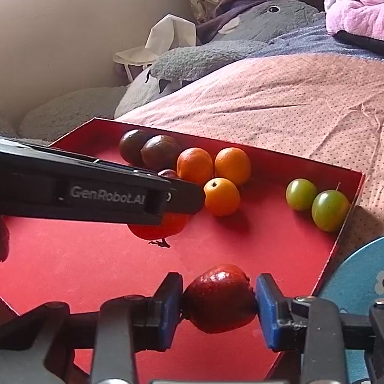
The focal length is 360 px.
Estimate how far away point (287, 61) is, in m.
0.56
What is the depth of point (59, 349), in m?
0.07
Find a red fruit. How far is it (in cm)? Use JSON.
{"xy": [218, 298], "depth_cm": 12.5}
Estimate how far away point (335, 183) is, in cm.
29.7
